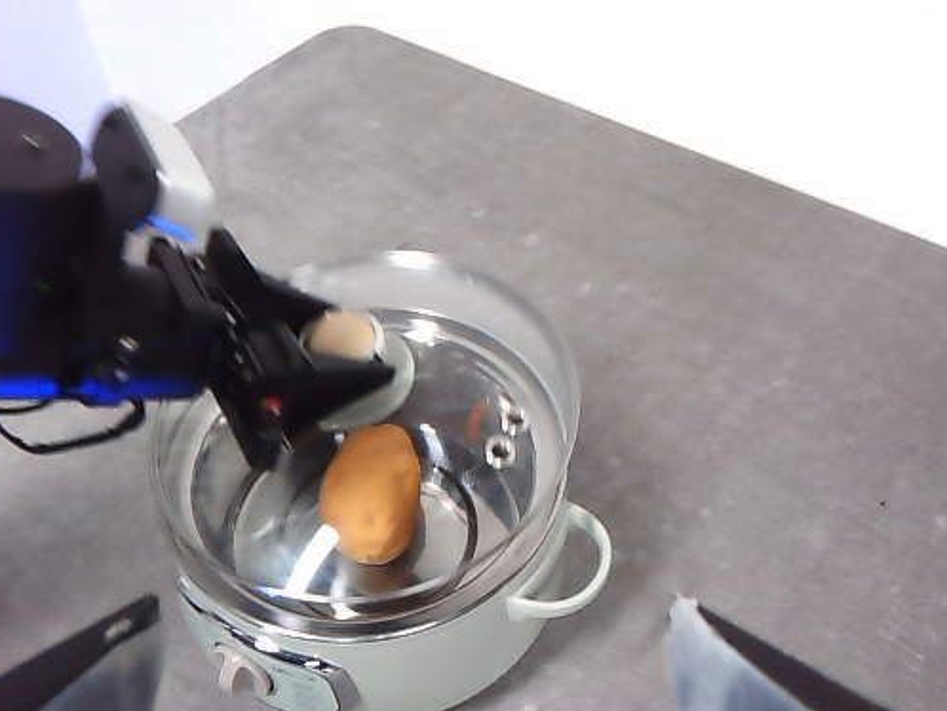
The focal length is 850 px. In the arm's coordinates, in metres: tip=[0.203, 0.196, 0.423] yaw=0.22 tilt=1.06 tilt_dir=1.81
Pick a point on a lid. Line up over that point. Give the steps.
Lid: pixel (470, 350)
Going straight down, the gripper lands: below the image
Offset right in the image ≈ 0.028 m
Offset up in the image ≈ 0.320 m
Image right, in the arm's axes = (cos(yaw), sin(yaw)) = (cos(0.22), sin(0.22)) = (0.976, 0.218)
Image up, in the arm's axes = (-sin(yaw), cos(yaw)) = (-0.218, 0.976)
Move = offset right · image right + offset up · image up = 0.028 · (0.976, 0.218) + 0.320 · (-0.218, 0.976) = (-0.042, 0.318) m
Target = tip + move = (0.203, 0.196) + (-0.042, 0.318) = (0.161, 0.514) m
Distance to move = √((-0.042)² + 0.318²) = 0.321 m
Lined up before the move (within 0.02 m)? 0.321 ≥ 0.02, so no
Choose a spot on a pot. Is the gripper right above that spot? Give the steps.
Pot: pixel (425, 654)
Going straight down, the gripper lands: below the image
Offset right in the image ≈ 0.001 m
Offset up in the image ≈ 0.140 m
Image right, in the arm's axes = (cos(yaw), sin(yaw)) = (cos(0.22), sin(0.22)) = (0.976, 0.218)
Image up, in the arm's axes = (-sin(yaw), cos(yaw)) = (-0.218, 0.976)
Move = offset right · image right + offset up · image up = 0.001 · (0.976, 0.218) + 0.140 · (-0.218, 0.976) = (-0.030, 0.137) m
Target = tip + move = (0.203, 0.196) + (-0.030, 0.137) = (0.173, 0.333) m
Distance to move = √((-0.030)² + 0.137²) = 0.140 m
Lined up (within 0.02 m)? 0.140 ≥ 0.02, so no
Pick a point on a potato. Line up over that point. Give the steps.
Potato: pixel (369, 491)
Going straight down, the gripper lands: below the image
Offset right in the image ≈ -0.033 m
Offset up in the image ≈ 0.246 m
Image right, in the arm's axes = (cos(yaw), sin(yaw)) = (cos(0.22), sin(0.22)) = (0.976, 0.218)
Image up, in the arm's axes = (-sin(yaw), cos(yaw)) = (-0.218, 0.976)
Move = offset right · image right + offset up · image up = -0.033 · (0.976, 0.218) + 0.246 · (-0.218, 0.976) = (-0.086, 0.233) m
Target = tip + move = (0.203, 0.196) + (-0.086, 0.233) = (0.117, 0.429) m
Distance to move = √((-0.086)² + 0.233²) = 0.248 m
Lined up before the move (within 0.02 m)? 0.248 ≥ 0.02, so no
